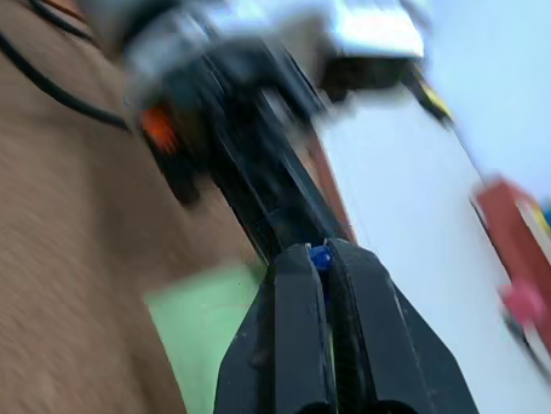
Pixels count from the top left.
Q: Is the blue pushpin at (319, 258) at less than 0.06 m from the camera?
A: Nope.
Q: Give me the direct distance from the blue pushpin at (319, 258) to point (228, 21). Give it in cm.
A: About 10.4 cm apart.
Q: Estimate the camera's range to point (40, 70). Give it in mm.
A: It's about 230 mm away.
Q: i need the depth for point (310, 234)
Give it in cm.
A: Looks like 14.3 cm.
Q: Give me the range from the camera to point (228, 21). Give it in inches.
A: 6.3 in from the camera.
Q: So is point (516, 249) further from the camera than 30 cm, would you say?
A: Yep.
